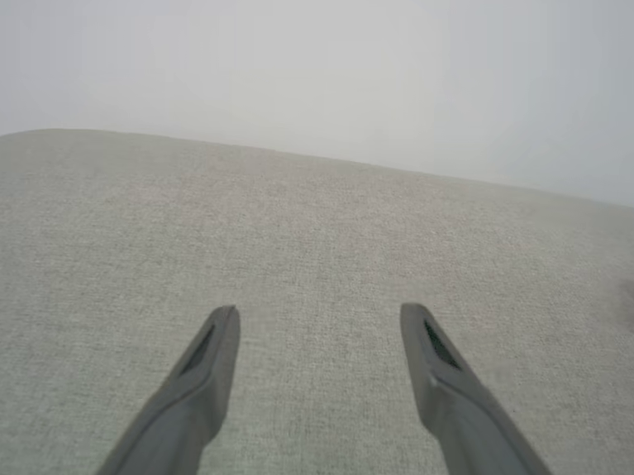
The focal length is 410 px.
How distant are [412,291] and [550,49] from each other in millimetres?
486

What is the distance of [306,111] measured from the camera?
603mm

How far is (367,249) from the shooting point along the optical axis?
11.67 inches

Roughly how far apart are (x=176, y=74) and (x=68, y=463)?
53.5 centimetres

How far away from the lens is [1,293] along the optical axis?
23.0cm

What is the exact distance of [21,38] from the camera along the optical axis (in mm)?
552

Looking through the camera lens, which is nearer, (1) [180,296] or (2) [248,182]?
(1) [180,296]

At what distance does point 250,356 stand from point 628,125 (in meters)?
0.69

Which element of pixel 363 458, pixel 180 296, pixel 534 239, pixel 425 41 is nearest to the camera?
pixel 363 458

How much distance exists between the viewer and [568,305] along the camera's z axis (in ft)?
0.89

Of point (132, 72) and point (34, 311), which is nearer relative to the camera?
point (34, 311)

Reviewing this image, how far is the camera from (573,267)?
0.31 meters

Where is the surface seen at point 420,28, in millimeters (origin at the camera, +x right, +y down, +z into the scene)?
(138, -279, 538)

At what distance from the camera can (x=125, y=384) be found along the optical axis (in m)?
0.19

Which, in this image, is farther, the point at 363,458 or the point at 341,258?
the point at 341,258

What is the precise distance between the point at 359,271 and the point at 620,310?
0.610ft

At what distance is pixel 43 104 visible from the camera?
603 millimetres

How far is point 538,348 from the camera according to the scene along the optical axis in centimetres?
23.4

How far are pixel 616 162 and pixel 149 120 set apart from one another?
0.74 meters

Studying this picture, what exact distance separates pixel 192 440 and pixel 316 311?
0.17 m

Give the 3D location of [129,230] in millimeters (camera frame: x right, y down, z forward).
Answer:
(-133, -5, 290)

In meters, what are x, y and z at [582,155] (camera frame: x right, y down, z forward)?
(0.428, -0.132, 0.636)

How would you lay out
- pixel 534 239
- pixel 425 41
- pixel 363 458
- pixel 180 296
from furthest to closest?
pixel 425 41, pixel 534 239, pixel 180 296, pixel 363 458
